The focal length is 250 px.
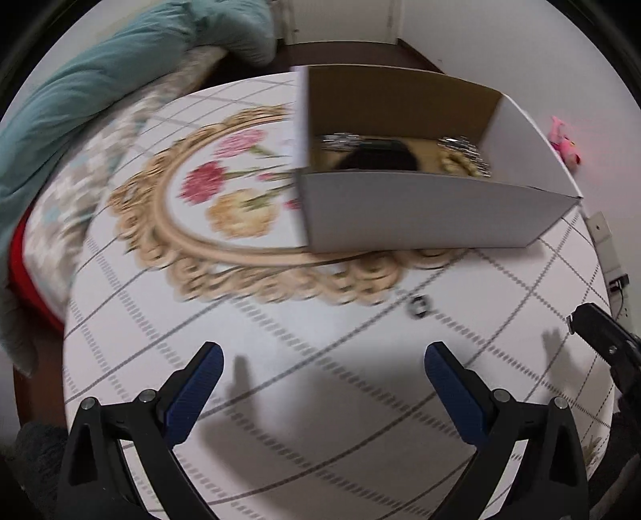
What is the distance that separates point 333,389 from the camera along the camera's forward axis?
12.2cm

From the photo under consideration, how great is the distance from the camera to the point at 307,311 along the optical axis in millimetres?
139

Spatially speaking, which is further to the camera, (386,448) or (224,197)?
(224,197)

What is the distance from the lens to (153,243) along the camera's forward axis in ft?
0.53

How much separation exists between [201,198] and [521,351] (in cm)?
26.5

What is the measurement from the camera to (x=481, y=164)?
0.17 meters

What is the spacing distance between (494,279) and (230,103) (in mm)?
327

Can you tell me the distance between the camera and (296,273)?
0.484ft

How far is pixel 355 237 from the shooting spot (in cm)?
13.4

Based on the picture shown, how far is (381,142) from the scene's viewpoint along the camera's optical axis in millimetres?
143

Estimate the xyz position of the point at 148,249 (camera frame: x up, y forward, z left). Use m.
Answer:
(0.018, 0.159, 0.139)

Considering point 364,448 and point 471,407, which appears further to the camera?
point 364,448

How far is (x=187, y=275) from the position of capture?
0.490 ft

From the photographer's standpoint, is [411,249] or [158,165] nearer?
[411,249]

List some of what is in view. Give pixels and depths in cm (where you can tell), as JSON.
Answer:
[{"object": "small dark ring", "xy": [419, 306]}, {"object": "teal blanket", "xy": [80, 104]}, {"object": "white cardboard box", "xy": [421, 216], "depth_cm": 11.5}]

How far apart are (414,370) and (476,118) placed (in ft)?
0.71

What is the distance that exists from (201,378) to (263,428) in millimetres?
55

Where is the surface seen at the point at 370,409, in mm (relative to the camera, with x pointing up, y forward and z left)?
(-75, 117, -26)
